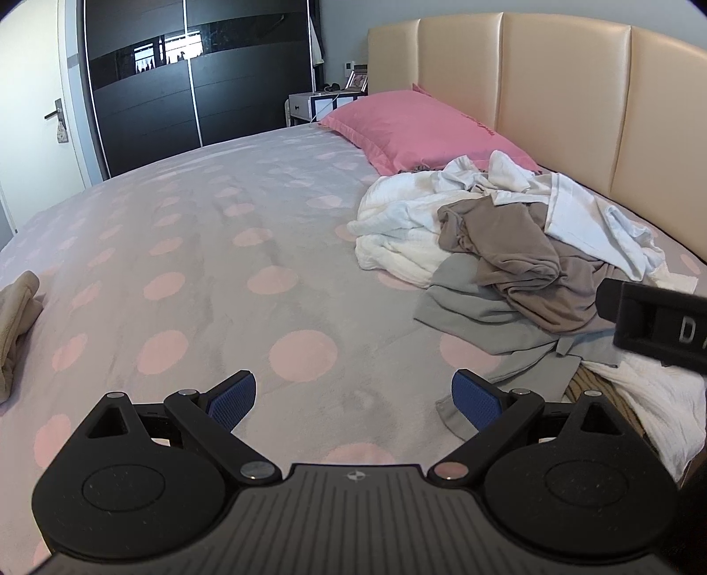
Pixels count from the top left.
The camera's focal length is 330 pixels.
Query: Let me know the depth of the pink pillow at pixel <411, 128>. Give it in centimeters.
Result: 85.3 centimeters
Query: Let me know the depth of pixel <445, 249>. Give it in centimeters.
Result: 43.0 centimeters
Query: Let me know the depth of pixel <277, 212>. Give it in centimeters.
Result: 64.4 centimeters
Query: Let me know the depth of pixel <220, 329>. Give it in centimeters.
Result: 38.2 centimeters
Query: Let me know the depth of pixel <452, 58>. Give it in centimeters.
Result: 101.8 centimeters
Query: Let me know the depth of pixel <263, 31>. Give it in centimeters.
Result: 176.5 centimeters
